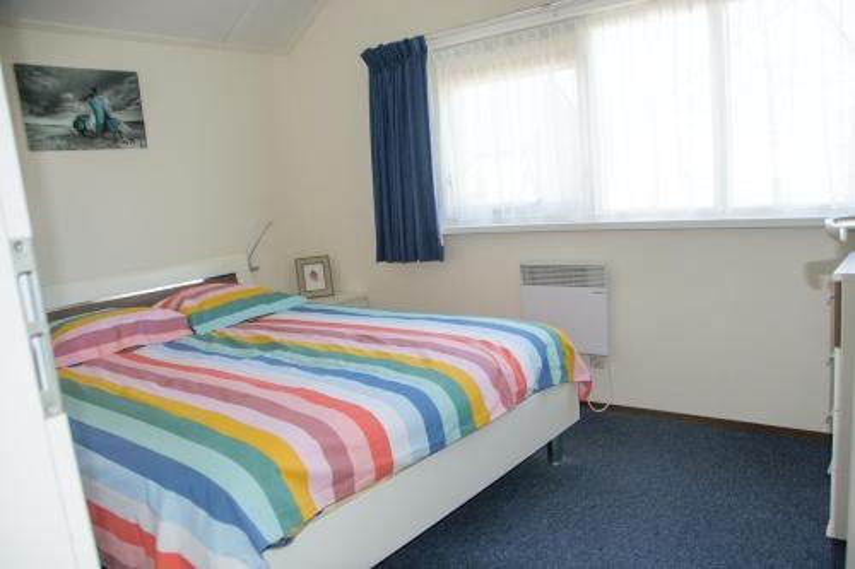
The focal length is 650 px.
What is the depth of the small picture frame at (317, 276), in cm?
442.2
